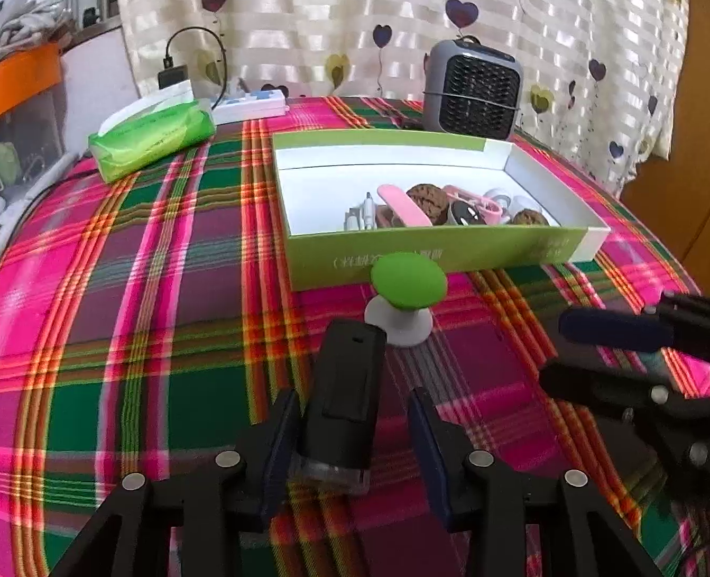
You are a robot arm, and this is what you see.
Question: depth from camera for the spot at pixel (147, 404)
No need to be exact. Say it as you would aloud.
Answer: five inches

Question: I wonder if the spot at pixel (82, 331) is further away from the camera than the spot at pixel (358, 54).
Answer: no

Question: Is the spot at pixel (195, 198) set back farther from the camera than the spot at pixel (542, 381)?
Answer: yes

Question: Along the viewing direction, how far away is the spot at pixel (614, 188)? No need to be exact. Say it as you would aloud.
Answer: twenty-eight inches

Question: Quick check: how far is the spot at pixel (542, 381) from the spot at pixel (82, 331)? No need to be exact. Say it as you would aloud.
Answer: nine inches

